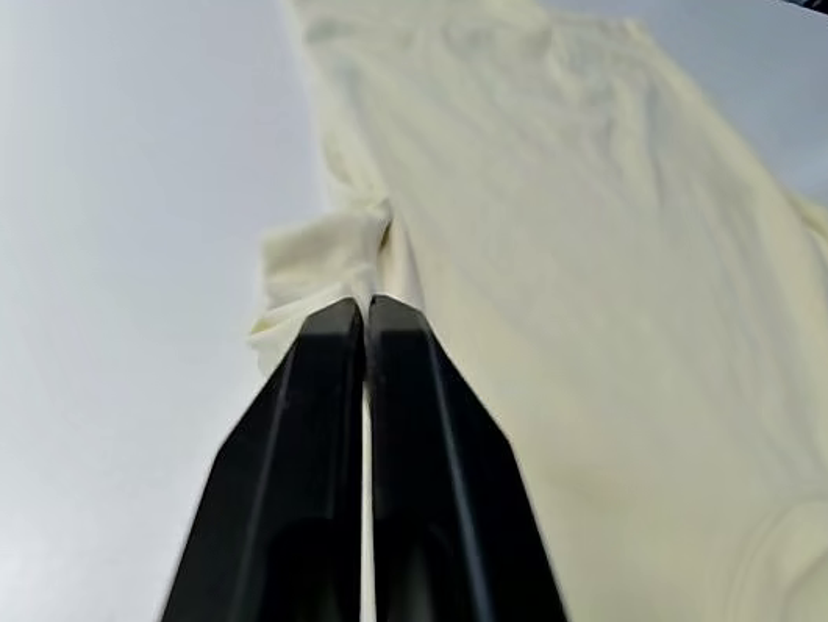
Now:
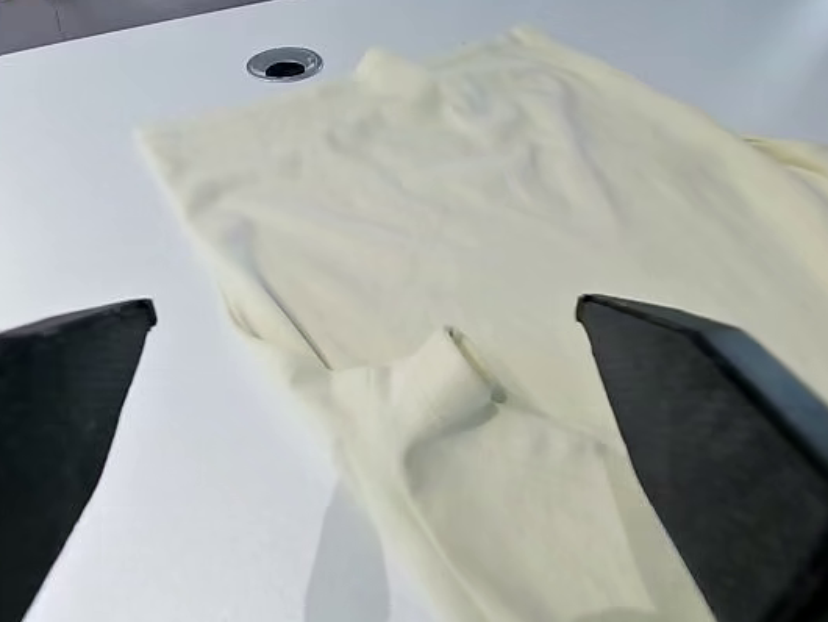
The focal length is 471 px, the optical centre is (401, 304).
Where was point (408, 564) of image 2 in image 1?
hidden
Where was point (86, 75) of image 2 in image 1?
out of view
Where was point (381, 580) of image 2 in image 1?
hidden
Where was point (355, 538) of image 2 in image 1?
hidden
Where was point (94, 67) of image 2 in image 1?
out of view
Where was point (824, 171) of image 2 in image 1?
[827, 240]
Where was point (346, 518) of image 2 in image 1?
hidden
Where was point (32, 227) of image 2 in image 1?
out of view
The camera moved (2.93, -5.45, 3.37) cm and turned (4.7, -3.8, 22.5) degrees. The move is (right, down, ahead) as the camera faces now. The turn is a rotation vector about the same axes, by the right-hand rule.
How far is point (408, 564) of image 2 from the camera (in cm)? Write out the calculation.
Same point in image 1: hidden, so can't triangulate
Depth ≈ 15.3 cm
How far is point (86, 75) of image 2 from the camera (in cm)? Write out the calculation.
Same point in image 1: out of view, so can't triangulate
Depth ≈ 37.2 cm
